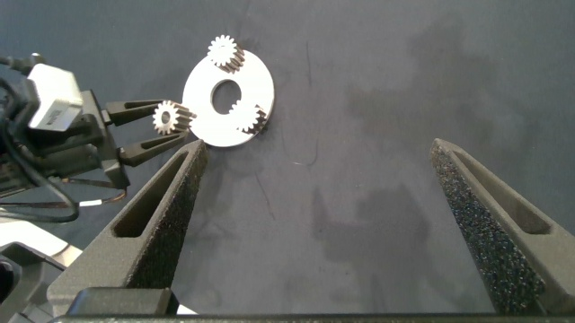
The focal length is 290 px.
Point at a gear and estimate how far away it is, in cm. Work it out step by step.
Location: (225, 50)
Opposite edges: (213, 41), (239, 67)
Apparent span = √((239 − 213)² + (67 − 41)²) = 37 px
Physical span ≈ 4.5 cm
Distance from the camera = focal length × physical span / apparent span = 290 × 4.5 / 37 = 35.3 cm
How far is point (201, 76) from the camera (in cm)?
41.6
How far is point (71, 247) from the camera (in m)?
0.49
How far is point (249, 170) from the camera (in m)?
0.39
